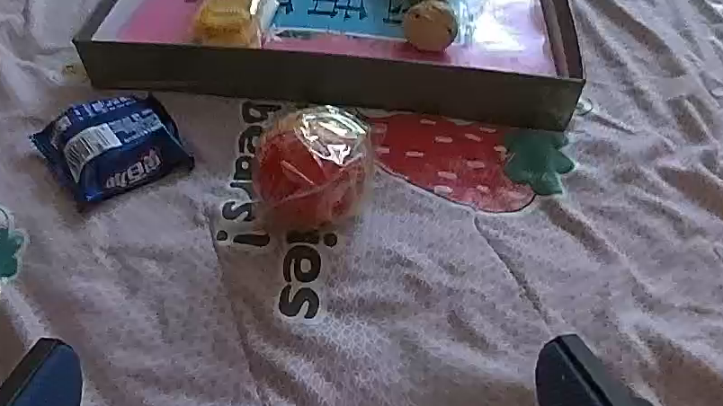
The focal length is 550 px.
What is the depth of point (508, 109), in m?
0.291
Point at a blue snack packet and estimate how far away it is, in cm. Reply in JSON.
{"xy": [104, 148], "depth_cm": 26.3}
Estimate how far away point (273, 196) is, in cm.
22.5
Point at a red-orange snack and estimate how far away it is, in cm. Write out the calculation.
Location: (315, 156)
Edge pixels: (314, 107), (314, 228)
Size in pixels = 228 − 107 = 121 px
Actual size ≈ 5.2 cm
Distance = focal length × actual size ÷ size in pixels = 550 × 5.2 ÷ 121 = 23.6 cm
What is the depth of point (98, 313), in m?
0.221
